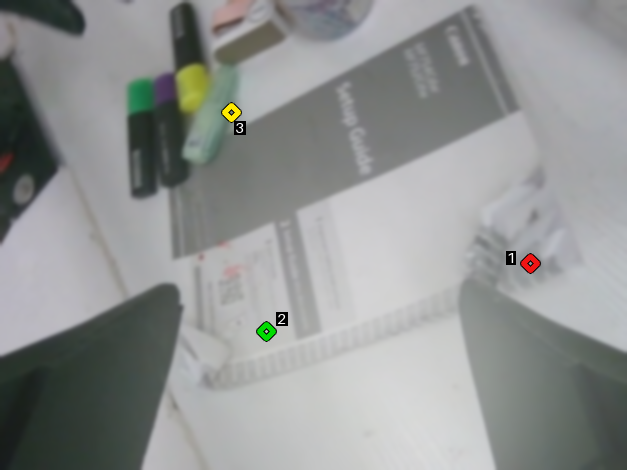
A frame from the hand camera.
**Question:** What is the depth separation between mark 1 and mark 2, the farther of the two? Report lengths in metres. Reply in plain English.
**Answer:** Relative to mark 1, mark 2 is further back by 0.098 m.

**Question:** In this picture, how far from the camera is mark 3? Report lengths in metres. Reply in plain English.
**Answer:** The camera's distance to mark 3 comes out to 0.384 m.

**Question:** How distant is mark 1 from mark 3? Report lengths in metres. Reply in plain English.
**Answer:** Measured point to point, mark 3 and mark 1 are 0.258 m apart.

